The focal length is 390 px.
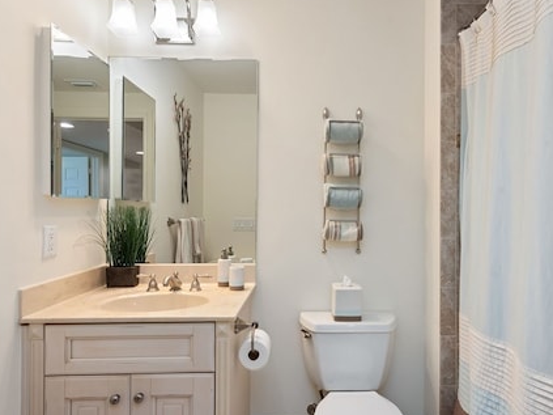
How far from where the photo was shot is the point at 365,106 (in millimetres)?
1990

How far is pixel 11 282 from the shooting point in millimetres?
1394

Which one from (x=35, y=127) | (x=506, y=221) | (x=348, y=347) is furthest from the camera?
(x=348, y=347)

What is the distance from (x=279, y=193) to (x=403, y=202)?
65 cm

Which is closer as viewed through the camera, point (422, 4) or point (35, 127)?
point (35, 127)

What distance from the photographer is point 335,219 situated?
1990 millimetres

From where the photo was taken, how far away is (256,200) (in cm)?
203

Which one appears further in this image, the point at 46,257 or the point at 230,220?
the point at 230,220

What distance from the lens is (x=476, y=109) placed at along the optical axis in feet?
4.84

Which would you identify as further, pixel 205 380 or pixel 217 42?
pixel 217 42

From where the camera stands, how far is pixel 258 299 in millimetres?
2031

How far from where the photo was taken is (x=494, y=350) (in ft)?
4.11

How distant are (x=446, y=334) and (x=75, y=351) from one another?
151cm

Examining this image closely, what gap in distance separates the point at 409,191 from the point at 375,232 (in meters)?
0.27

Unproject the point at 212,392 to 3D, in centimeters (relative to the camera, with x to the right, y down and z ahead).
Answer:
(-22, 65, 140)

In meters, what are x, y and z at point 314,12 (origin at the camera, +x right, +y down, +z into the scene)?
(0.20, -1.01, 2.01)

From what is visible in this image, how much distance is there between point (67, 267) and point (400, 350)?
1605 millimetres

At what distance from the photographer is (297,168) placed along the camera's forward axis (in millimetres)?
2020

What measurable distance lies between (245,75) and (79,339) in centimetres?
138

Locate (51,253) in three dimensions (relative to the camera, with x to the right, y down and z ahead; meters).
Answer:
(-0.86, 0.18, 1.61)

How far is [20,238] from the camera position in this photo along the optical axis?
144cm

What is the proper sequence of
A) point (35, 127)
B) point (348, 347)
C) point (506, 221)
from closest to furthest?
point (506, 221)
point (35, 127)
point (348, 347)

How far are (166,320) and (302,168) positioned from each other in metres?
0.99
